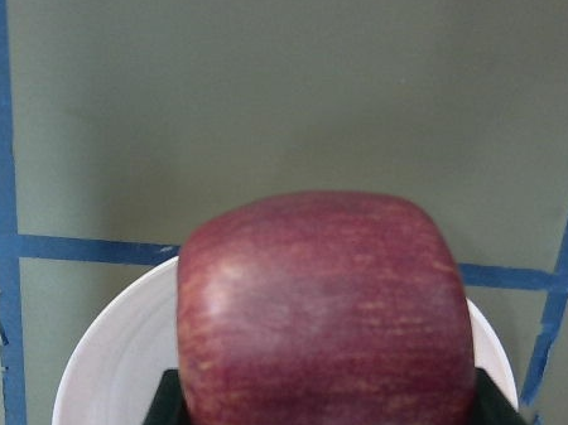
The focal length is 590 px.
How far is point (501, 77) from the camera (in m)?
0.234
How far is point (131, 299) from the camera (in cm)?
22.7
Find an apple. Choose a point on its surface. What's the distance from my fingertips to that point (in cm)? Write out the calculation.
Where the fingertips would meet: pixel (324, 397), depth ≈ 15.9 cm
Apple: pixel (328, 375), depth ≈ 12.5 cm
Ahead = object depth − fingertip depth = 12.5 − 15.9 = -3.4 cm
Right of the fingertips ≈ -0.1 cm
Down from the fingertips ≈ -1.3 cm
Total distance = √(ahead² + right² + down²) = √((-3.4)² + (-0.1)² + (-1.3)²) = 3.6 cm
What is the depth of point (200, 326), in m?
0.132
